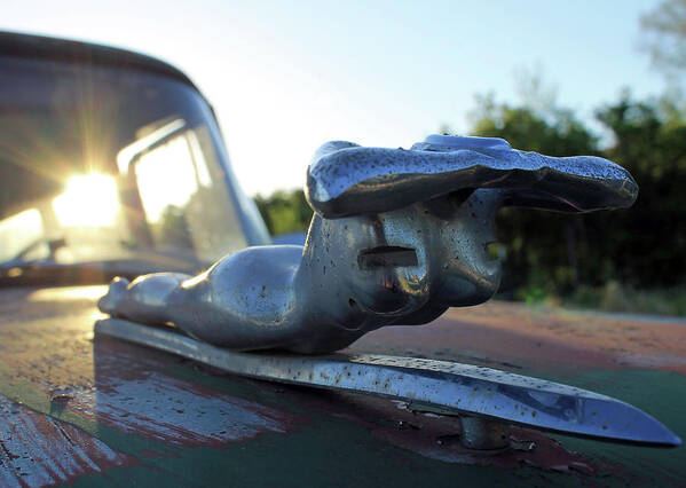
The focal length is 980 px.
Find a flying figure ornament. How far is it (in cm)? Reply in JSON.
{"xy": [385, 277], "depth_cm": 29.7}
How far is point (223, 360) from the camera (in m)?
0.391
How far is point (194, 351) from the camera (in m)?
0.410
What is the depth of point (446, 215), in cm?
30.4
